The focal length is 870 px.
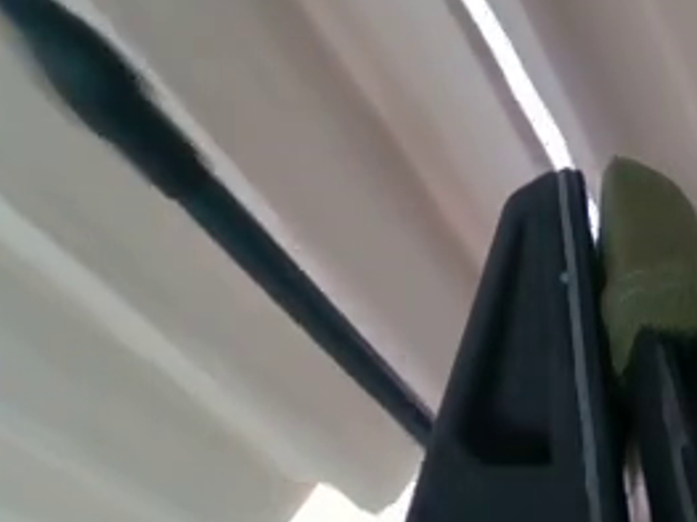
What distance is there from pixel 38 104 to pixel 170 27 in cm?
14.3

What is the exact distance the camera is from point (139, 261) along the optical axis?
83.5 centimetres

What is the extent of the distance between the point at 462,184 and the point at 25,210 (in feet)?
1.198

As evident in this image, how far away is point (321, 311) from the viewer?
20.07 inches

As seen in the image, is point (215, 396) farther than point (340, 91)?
Yes

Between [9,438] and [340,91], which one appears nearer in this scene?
[340,91]

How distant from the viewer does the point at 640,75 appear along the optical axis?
0.693 meters

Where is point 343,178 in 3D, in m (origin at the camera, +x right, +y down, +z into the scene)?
(-0.001, -0.074, 0.782)

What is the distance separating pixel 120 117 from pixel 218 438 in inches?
29.13

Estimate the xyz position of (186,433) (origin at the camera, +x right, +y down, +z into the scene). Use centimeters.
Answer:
(-18.1, 20.0, 107.1)

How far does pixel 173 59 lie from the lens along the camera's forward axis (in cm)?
66.7

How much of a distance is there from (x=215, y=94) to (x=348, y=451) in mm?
545

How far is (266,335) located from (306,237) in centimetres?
17.0

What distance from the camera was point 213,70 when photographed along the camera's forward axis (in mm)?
685

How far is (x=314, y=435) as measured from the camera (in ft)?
3.469

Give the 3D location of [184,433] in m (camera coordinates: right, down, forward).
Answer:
(-0.183, 0.200, 1.069)

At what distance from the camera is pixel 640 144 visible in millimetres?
724

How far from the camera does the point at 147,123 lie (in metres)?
0.412

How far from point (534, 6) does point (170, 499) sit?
786 mm

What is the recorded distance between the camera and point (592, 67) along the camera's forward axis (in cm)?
66.7
